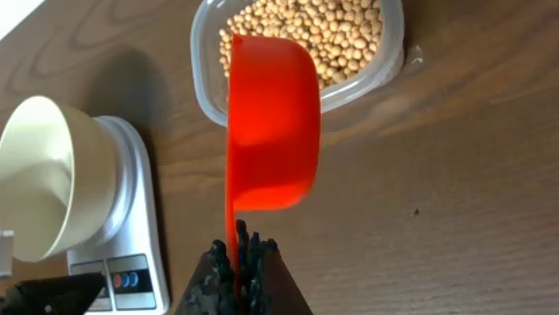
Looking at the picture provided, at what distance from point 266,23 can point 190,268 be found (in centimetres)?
24.3

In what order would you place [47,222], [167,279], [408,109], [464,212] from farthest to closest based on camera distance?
[47,222], [167,279], [408,109], [464,212]

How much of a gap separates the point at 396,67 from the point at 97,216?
0.980 feet

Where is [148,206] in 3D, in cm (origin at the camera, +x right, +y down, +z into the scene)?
(-13.4, 5.0, 44.0)

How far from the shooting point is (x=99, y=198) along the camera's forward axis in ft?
1.32

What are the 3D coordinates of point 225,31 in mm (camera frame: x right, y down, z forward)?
(-44, -103, 350)

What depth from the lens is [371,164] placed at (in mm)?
335

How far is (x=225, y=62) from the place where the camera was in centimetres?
34.9

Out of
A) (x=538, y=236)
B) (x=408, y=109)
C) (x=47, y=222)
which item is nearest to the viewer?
(x=538, y=236)

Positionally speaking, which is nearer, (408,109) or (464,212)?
(464,212)

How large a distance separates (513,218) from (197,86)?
230 millimetres

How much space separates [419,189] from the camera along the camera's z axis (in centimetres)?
31.5

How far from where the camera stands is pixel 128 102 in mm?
496

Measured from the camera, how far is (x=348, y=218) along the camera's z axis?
34.2cm

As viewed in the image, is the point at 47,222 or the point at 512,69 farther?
the point at 47,222

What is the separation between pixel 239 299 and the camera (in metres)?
0.08

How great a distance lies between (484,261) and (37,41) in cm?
65.4

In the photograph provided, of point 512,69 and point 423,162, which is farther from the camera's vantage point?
point 423,162

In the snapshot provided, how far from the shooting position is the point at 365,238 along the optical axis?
33.4 cm

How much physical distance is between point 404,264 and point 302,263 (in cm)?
8.1

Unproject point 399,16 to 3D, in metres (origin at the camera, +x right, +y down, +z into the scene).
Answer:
(0.070, -0.083, 0.261)

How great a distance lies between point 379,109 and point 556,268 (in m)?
0.14

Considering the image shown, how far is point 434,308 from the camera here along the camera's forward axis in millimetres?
307
